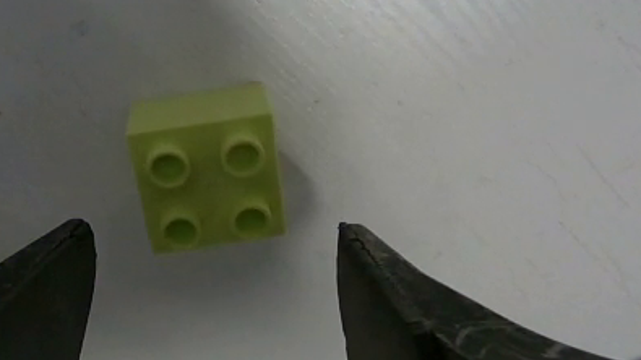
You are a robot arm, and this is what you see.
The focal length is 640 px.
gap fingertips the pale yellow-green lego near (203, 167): 1.9cm
